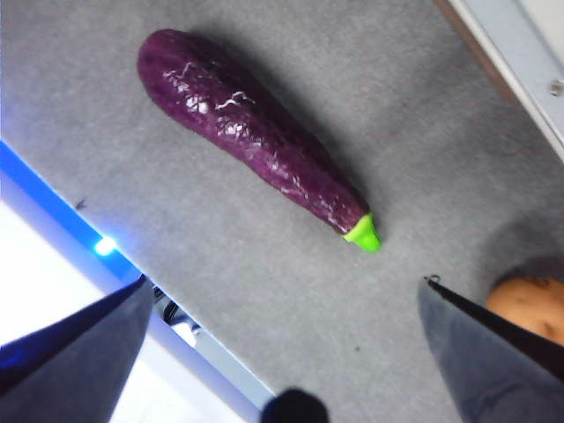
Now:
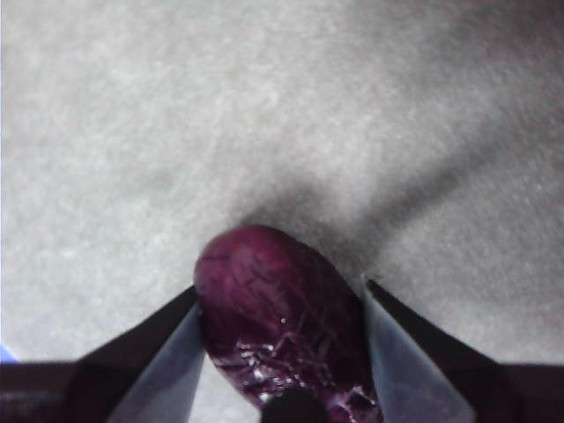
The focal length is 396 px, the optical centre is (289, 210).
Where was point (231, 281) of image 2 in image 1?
[155, 54]
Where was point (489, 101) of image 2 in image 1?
out of view
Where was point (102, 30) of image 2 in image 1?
out of view
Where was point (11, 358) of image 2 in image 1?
[38, 179]
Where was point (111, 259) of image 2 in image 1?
[96, 92]
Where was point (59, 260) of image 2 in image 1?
[66, 97]
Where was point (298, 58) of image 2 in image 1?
out of view
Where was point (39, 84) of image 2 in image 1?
out of view
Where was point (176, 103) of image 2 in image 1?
out of view
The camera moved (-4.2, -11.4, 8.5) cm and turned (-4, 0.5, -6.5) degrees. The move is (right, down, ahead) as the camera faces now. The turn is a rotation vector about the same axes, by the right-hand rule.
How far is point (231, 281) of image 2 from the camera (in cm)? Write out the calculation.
In image 1: (155, 54)
Lens distortion: small
Without the rotation = (155, 54) rotated by (4, -0.5, 6.5) degrees = (168, 6)
Shift in y = 6 − 281 = -275 px
Pixels from centre = 6 − 210 = -204 px
Depth = (focal length × move down − pixels from centre × move ahead) ÷ shift = (396 × (-11.4) − (-204) × 8.5) ÷ (-275) = (-4514.4 − (-1734)) ÷ (-275) = -2780.4 ÷ (-275) = 10.1 cm
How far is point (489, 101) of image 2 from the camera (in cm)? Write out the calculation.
In image 1: out of view, so can't triangulate
Estimated depth ≈ 11.4 cm
